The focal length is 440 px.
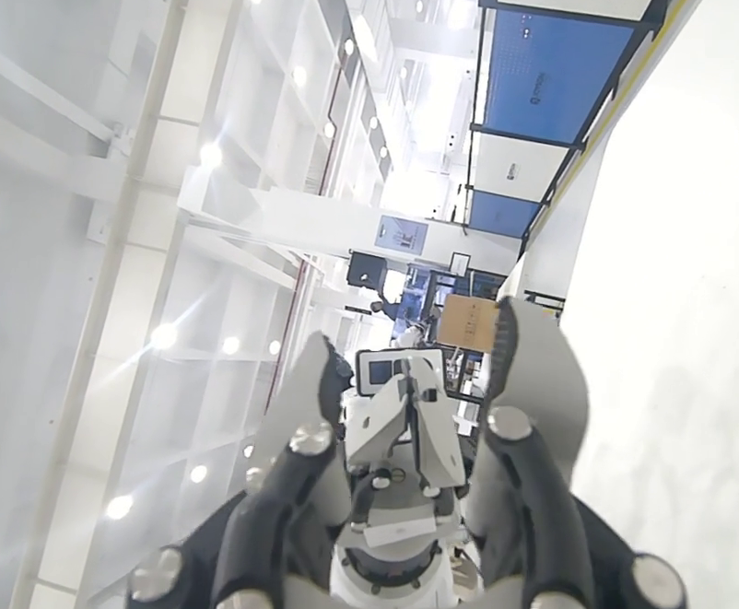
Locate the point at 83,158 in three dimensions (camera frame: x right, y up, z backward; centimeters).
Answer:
(-216.0, 110.8, -359.1)

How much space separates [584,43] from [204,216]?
10.765 feet

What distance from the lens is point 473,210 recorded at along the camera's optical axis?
5035 mm

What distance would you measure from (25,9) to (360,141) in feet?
12.001

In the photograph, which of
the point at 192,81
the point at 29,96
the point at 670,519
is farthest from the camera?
the point at 192,81

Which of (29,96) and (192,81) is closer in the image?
(29,96)

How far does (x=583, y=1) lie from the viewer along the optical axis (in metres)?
2.405

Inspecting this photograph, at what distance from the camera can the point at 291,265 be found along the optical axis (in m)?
5.968

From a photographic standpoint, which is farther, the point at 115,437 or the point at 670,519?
the point at 115,437

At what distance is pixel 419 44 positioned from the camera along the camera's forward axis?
550.0 cm

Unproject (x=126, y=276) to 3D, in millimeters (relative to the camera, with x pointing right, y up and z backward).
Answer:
(-2015, 213, -3826)

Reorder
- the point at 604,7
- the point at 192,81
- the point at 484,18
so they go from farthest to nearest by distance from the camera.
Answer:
the point at 192,81, the point at 484,18, the point at 604,7

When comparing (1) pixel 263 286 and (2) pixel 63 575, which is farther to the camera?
(1) pixel 263 286

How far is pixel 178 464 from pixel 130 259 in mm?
2280

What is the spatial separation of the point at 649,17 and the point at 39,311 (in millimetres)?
4567

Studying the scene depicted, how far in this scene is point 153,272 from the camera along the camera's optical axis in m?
3.800

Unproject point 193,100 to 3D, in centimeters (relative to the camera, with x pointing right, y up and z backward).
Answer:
(-144.1, 171.7, -391.7)

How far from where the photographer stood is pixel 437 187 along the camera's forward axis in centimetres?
562.9

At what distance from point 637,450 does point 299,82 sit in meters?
5.672

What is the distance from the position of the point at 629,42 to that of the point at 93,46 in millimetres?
3836

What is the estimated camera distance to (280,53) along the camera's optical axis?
4.666m

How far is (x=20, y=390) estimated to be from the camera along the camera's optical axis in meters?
3.449

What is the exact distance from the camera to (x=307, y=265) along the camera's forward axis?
237.03 inches
